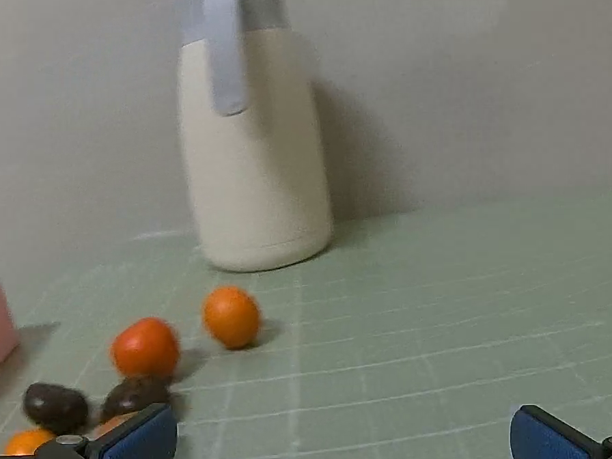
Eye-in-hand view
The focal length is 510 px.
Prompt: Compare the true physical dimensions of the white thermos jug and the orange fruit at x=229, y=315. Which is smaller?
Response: the orange fruit

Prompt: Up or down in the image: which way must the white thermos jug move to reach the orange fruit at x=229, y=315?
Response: down

